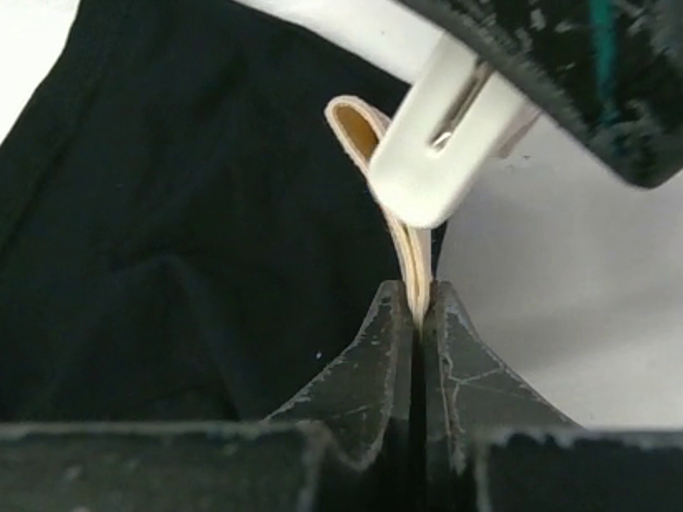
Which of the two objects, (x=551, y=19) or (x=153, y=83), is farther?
(x=153, y=83)

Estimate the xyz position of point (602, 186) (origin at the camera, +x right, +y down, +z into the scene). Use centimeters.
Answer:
(7.6, -2.0, 19.9)

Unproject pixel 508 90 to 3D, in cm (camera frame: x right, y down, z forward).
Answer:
(2.2, -2.1, 9.0)

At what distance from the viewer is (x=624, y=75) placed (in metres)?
0.070

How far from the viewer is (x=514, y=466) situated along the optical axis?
33 millimetres

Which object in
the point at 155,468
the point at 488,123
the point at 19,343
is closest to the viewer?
the point at 155,468

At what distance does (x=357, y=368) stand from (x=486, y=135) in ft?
0.118

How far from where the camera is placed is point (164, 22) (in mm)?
224

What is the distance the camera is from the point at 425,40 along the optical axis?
0.703 feet

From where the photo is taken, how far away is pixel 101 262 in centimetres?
21.7

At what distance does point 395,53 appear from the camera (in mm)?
215

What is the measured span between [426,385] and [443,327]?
0.85 inches

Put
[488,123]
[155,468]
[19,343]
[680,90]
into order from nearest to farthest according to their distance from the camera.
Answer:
1. [155,468]
2. [680,90]
3. [488,123]
4. [19,343]

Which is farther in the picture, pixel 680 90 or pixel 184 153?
pixel 184 153

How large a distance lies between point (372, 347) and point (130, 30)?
161mm

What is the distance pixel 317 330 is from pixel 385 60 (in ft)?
0.274

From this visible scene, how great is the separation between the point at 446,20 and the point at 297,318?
13.5 centimetres

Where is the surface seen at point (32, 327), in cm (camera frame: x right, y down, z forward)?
(-8.7, 2.0, 21.6)

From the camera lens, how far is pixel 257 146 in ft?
0.701

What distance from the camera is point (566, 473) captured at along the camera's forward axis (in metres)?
0.033

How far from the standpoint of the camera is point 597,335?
19.4cm

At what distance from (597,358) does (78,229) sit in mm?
154

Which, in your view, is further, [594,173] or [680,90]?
[594,173]
